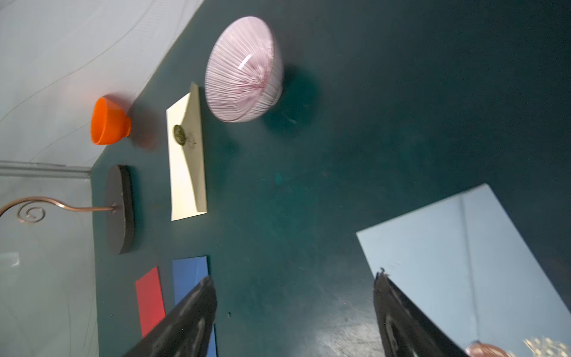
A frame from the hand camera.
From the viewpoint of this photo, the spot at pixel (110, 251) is 22.0 in away.
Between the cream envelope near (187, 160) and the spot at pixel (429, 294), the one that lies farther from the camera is the cream envelope near (187, 160).
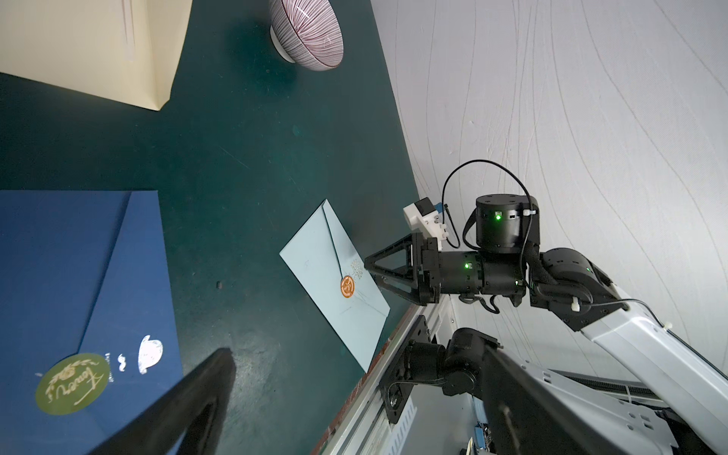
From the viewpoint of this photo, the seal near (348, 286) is 14.7 in away.
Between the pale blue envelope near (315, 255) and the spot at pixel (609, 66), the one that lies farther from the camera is the spot at pixel (609, 66).
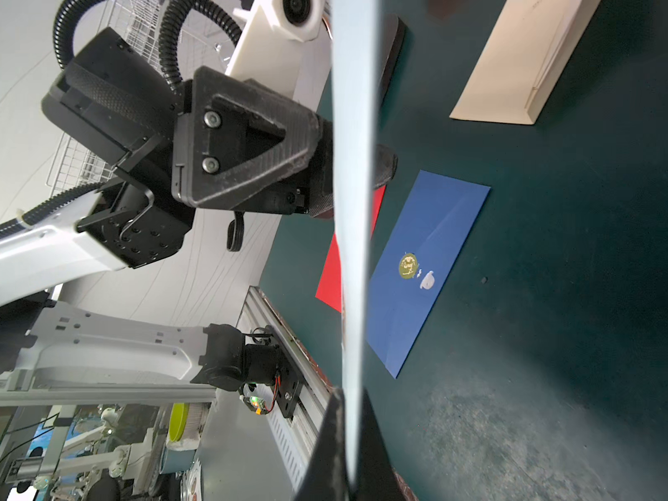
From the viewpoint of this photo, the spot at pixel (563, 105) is 9.6 in away.
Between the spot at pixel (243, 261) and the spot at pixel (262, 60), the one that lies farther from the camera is the spot at pixel (243, 261).
